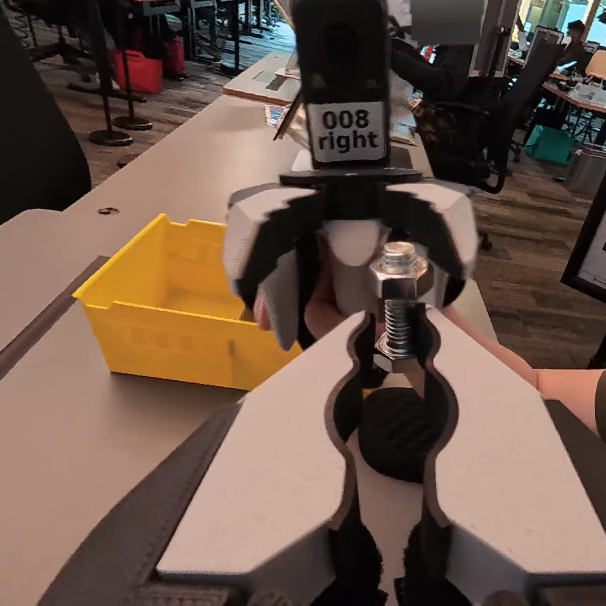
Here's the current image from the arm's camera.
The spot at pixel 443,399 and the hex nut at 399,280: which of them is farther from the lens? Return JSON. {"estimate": "hex nut at 399,280"}
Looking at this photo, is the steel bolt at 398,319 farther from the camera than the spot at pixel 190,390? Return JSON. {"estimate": false}
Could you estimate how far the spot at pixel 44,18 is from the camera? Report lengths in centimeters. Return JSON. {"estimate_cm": 431.5}
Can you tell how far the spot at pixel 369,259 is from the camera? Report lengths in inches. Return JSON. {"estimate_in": 8.7}
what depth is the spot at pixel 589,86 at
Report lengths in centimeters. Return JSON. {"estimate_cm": 401.0}
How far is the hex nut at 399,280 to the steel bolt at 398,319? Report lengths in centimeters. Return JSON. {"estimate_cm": 1.3}
